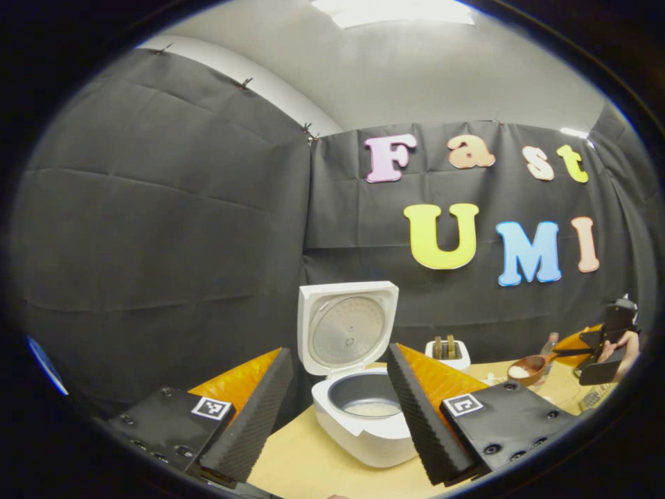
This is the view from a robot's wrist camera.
From the lens, the grey inner pot seen at [369, 402] is about 0.44 meters away.
The spot at pixel [451, 243] sits 0.89 meters from the camera.
The spot at pixel [385, 256] and the grey inner pot seen at [369, 402] sit about 0.72 meters from each other.
